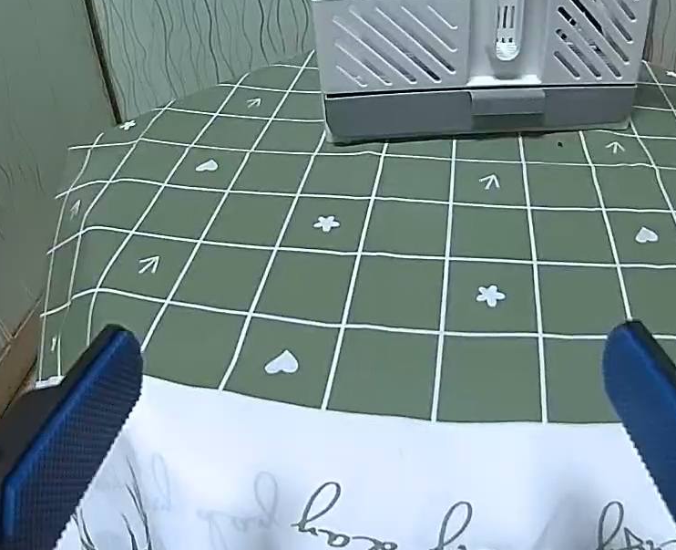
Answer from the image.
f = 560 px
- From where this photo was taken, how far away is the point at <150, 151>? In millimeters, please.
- Around 402 mm
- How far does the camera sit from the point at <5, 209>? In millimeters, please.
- Around 722 mm
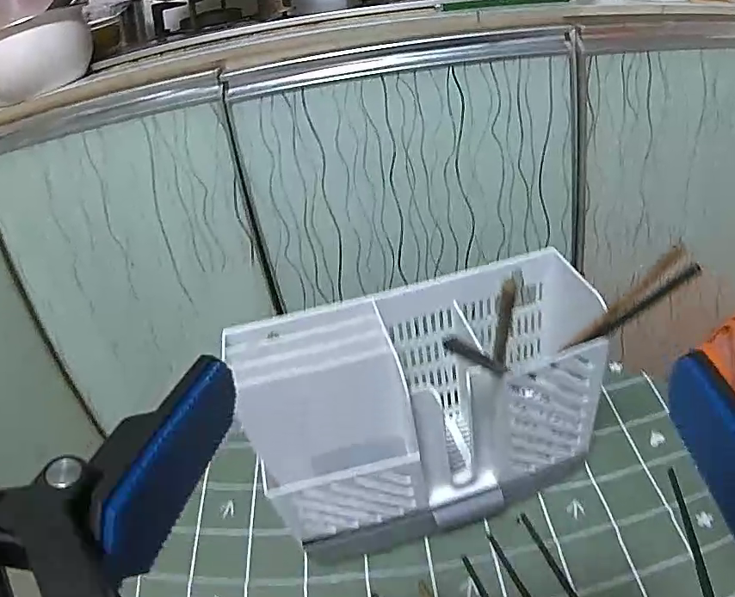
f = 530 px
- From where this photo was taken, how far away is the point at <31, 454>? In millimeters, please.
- Around 727 mm
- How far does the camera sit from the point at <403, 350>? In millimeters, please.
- Around 381 mm
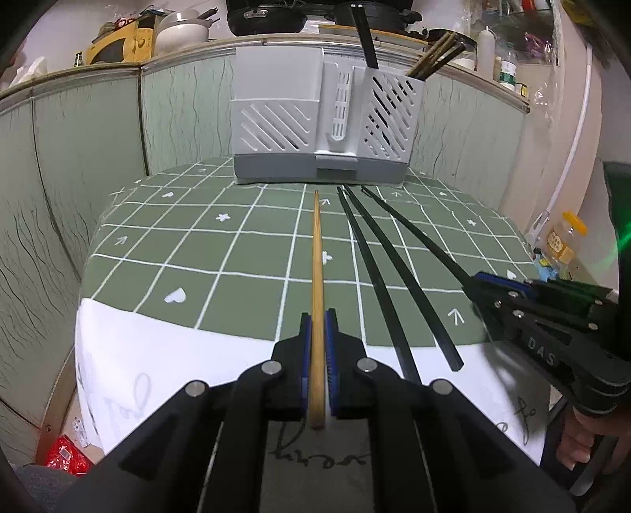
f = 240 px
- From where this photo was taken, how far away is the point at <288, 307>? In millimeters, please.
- Around 145 mm
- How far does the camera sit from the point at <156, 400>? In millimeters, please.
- Around 83 mm
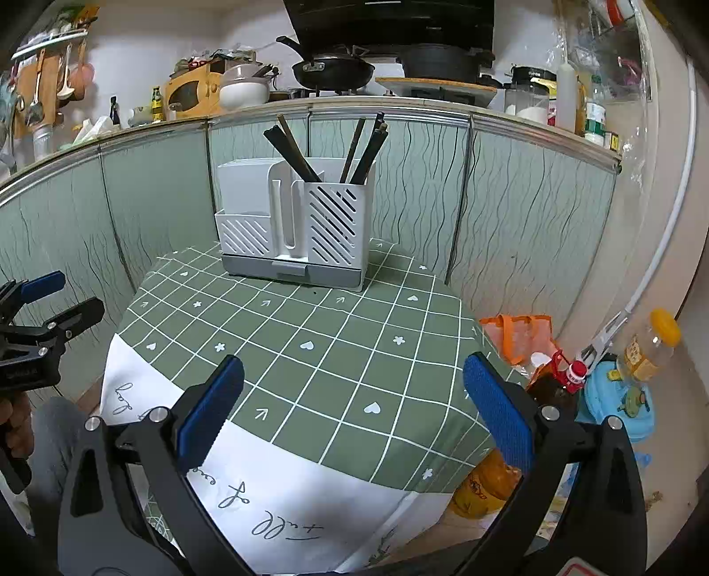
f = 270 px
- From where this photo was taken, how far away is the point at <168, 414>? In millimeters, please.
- Around 64 mm
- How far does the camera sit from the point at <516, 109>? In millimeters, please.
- Around 532 mm
